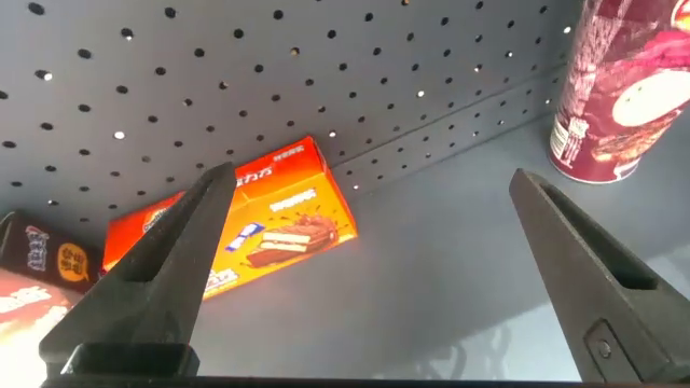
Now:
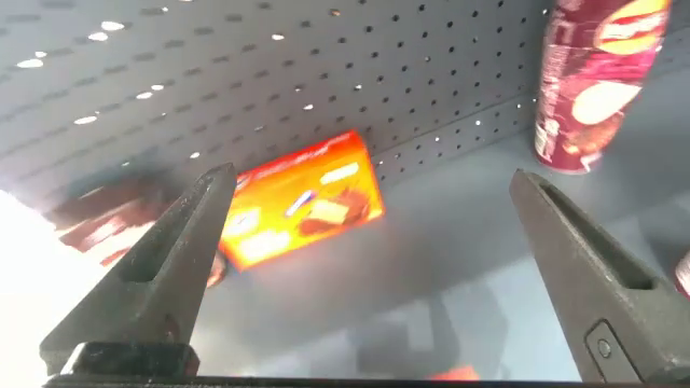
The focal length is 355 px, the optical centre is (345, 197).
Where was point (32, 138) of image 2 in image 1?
out of view
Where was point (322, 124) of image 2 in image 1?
[267, 133]
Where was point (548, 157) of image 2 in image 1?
[567, 163]
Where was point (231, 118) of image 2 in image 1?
[130, 133]
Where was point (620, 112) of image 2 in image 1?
[677, 110]
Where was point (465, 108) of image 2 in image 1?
[461, 98]
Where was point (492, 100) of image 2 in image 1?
[497, 87]
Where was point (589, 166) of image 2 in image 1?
[621, 175]
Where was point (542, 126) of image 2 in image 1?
[564, 125]
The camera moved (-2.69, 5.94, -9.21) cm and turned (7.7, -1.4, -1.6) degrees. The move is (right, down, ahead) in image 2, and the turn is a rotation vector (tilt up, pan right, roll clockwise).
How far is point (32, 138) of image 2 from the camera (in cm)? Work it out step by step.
Match in image 1: out of view, so can't triangulate
Depth by eye: about 28.8 cm
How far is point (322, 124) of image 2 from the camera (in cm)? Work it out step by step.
Match in image 1: (267, 133)
Lens distortion: small
Corrected for the turn = (267, 133) rotated by (-7.7, 1.4, 1.6) degrees = (278, 180)
Parallax in y = 180 - 124 = 56 px
Pixels from centre = 180 - 197 = -17 px
Depth = (focal length * move down - pixels from centre * move ahead) / parallax = (355 * 5.94 - (-17) * (-9.21)) / 56 = (2108.7 - 156.57) / 56 = 1952.13 / 56 = 34.9 cm
